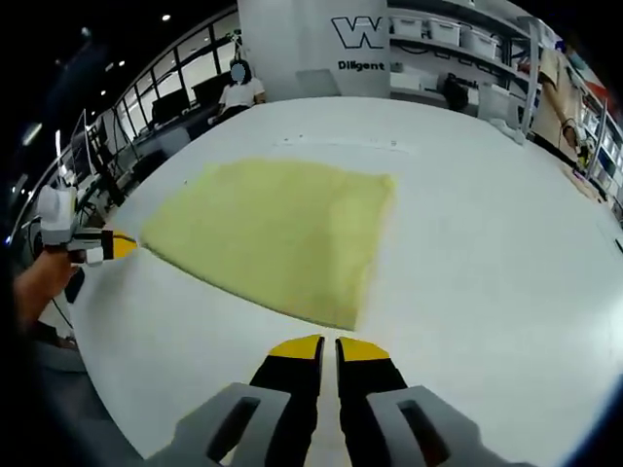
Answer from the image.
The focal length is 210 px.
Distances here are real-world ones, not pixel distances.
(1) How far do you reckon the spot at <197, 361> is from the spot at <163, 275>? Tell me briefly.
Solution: 0.126 m or so.
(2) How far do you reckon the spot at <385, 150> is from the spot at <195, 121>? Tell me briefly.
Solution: 2.093 m or so.
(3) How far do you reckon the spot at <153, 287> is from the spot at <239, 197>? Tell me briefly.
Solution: 0.172 m or so.
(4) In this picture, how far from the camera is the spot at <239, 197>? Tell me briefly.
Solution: Maybe 0.267 m.
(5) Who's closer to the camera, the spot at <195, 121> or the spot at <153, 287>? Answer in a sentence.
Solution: The spot at <153, 287> is closer to the camera.
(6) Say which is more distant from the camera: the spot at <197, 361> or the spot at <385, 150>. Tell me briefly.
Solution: The spot at <385, 150>, by depth.
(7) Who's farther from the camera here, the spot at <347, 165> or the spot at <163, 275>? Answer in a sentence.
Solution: My answer is the spot at <347, 165>.
